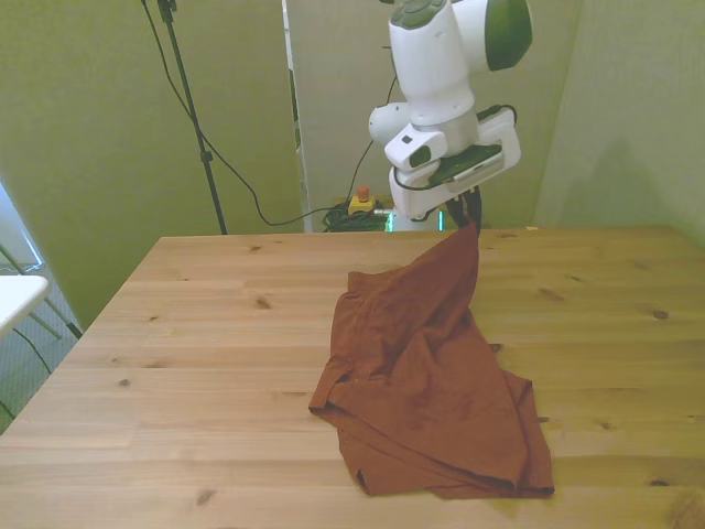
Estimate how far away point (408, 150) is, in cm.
57.7
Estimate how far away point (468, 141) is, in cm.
57.2
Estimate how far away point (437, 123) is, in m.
0.56
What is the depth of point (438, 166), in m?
0.60
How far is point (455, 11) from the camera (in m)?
0.57
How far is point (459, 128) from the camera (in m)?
0.56
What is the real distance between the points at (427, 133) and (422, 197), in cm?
9.2
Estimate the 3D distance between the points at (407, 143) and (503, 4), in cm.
20.0
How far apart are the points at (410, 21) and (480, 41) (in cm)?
11.6
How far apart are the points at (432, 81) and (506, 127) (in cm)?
15.1
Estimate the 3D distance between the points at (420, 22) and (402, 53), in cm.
3.7
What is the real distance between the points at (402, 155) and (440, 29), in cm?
15.2
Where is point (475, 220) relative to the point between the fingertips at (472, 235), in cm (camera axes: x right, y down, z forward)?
-0.2, -2.1, -2.7
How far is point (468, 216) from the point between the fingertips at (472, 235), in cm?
4.7
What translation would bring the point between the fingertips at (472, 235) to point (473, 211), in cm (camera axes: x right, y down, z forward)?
-0.9, -3.5, -3.8
